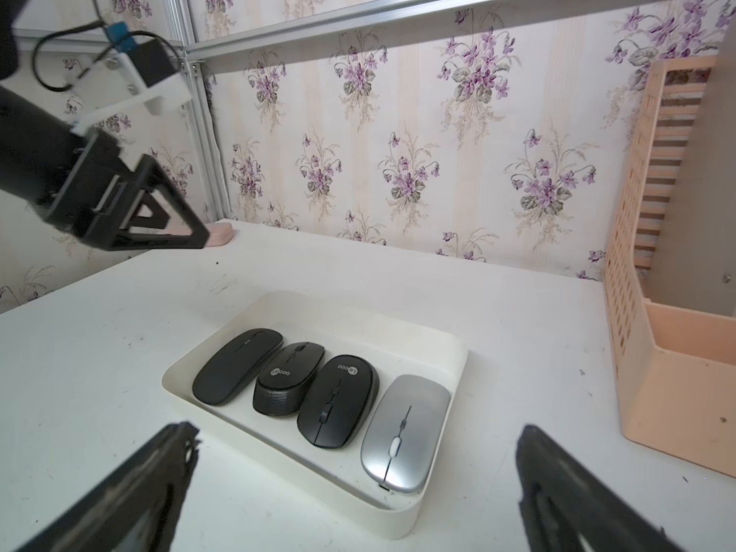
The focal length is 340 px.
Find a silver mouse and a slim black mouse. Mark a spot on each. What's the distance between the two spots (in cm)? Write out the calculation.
Silver mouse: pixel (402, 434), depth ≈ 27.8 cm
Slim black mouse: pixel (342, 393), depth ≈ 32.2 cm
Gap across the image ≈ 5.2 cm
Depth gap = 32.2 - 27.8 = 4.4 cm
Distance = sqrt(gap across the image^2 + depth gap^2) = sqrt(5.2^2 + 4.4^2) = 6.8 cm
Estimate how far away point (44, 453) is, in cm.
31.3
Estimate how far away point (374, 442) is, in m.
0.28
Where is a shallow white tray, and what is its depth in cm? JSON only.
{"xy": [402, 347], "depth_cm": 38.8}
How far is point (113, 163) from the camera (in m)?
0.24
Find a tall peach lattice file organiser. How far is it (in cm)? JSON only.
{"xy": [717, 379], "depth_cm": 22.7}
